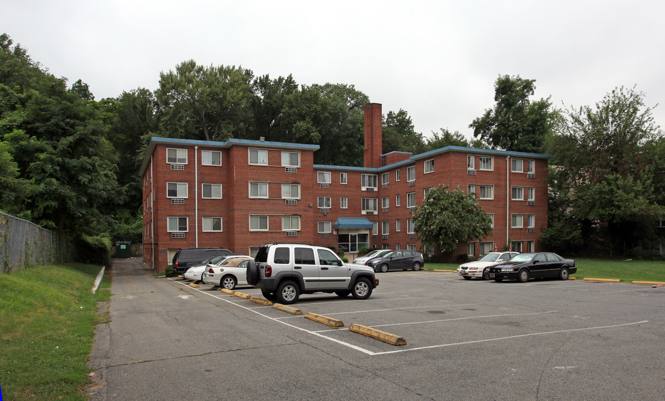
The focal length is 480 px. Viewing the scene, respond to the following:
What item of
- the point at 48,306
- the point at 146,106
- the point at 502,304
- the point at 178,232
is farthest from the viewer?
the point at 146,106

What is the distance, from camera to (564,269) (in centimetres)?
2356

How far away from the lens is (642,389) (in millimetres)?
5945

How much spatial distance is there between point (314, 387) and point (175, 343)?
4.11m

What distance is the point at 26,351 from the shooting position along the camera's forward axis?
7.71 metres

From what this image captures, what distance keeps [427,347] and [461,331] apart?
1.79 meters

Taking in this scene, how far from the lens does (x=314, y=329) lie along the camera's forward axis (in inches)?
407

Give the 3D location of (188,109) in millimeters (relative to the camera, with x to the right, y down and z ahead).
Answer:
(-17272, -10836, 57750)

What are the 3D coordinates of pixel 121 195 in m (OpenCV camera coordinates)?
(-25.59, -0.64, 58.47)

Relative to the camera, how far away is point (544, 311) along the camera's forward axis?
42.0ft

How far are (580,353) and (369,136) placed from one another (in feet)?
153

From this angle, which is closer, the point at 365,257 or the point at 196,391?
the point at 196,391

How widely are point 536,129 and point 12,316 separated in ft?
189

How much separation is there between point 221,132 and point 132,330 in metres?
49.4

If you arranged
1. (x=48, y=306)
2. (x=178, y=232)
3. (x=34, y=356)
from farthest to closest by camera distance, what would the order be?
(x=178, y=232)
(x=48, y=306)
(x=34, y=356)

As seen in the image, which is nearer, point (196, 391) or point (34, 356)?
point (196, 391)

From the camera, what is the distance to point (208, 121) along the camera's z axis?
61125 mm

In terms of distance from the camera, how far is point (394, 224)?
1924 inches

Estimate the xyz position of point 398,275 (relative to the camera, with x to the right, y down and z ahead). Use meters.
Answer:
(3.89, 4.46, 28.53)

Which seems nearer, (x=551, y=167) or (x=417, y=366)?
(x=417, y=366)

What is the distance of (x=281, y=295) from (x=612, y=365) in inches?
364

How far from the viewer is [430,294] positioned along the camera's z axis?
17469mm

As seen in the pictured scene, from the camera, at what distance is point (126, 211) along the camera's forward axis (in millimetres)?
63250
